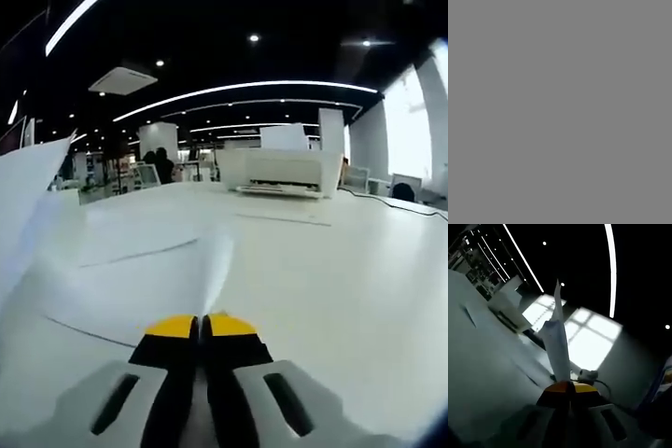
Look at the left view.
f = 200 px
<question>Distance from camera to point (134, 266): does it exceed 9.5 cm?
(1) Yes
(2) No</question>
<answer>1</answer>
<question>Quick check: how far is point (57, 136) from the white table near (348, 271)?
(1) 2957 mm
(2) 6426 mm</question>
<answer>2</answer>
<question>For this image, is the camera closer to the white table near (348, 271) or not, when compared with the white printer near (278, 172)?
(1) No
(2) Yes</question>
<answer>2</answer>
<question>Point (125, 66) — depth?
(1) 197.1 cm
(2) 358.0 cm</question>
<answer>1</answer>
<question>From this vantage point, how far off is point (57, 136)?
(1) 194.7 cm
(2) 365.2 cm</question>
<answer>2</answer>
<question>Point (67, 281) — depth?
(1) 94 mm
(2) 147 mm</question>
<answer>2</answer>
